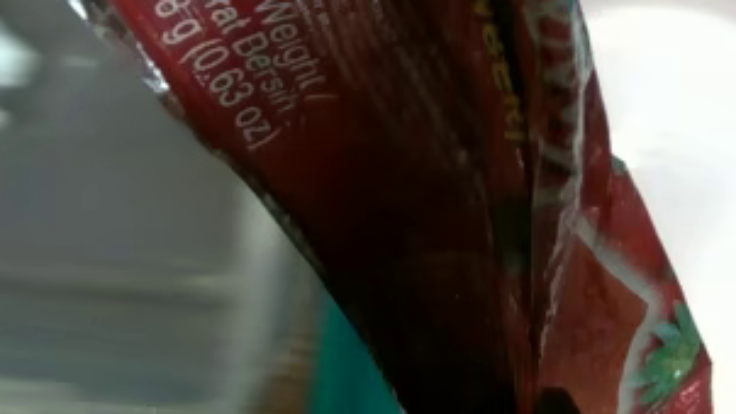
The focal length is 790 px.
**Distance of point (10, 383) from the lens? A rough figure will do. Spell it out.**
three hundred six millimetres

**Which is farther from the spot the photo was taken from, the red snack wrapper near (354, 18) or point (664, 62)?**
point (664, 62)

**Which lies at the greater depth: point (320, 188) or point (700, 125)?**
point (700, 125)

**Work out which of point (600, 10) and point (106, 213) is closer to the camera.**
point (600, 10)

**how far away is point (700, 125) from the red snack wrapper near (354, 18)
A rough figure will do. Spell it out.**
two hundred six millimetres

**How far away from the viewer does point (707, 3) sit? A rough figure will do. Spell it out.**
two hundred forty millimetres

